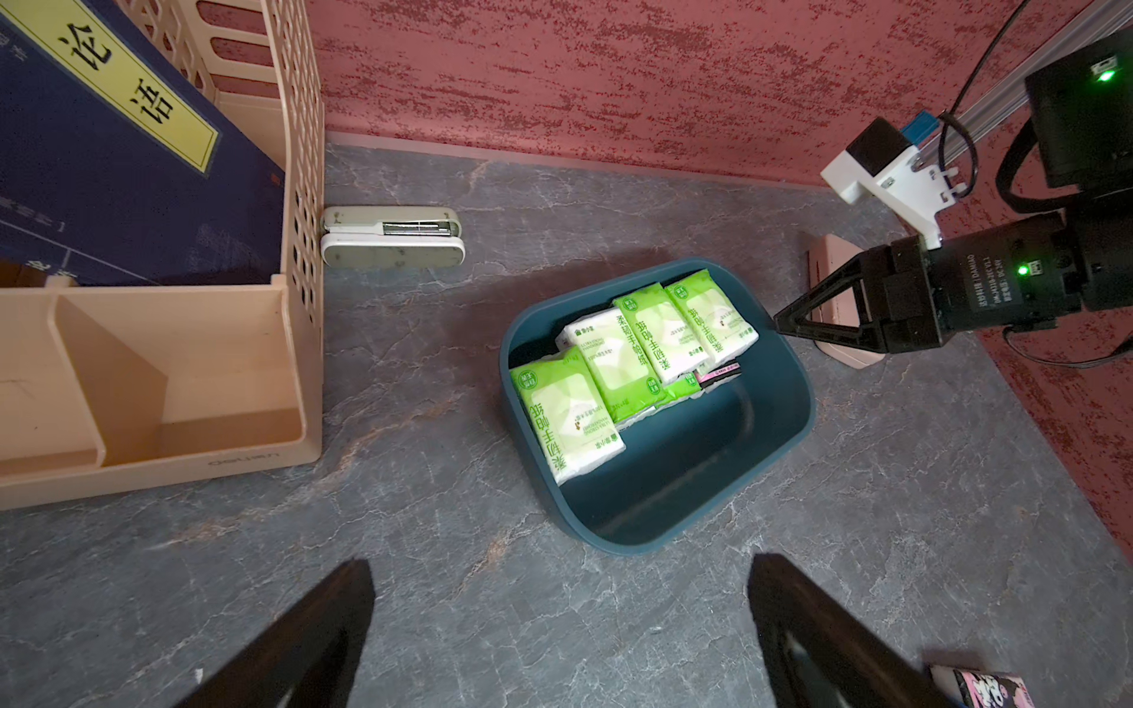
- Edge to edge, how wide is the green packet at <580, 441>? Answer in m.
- 0.05 m
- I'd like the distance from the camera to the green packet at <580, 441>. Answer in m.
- 0.25 m
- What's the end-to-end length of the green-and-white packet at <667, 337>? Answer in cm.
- 7 cm
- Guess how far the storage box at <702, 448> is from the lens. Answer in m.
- 0.34 m
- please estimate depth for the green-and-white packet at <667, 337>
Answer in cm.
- 31 cm
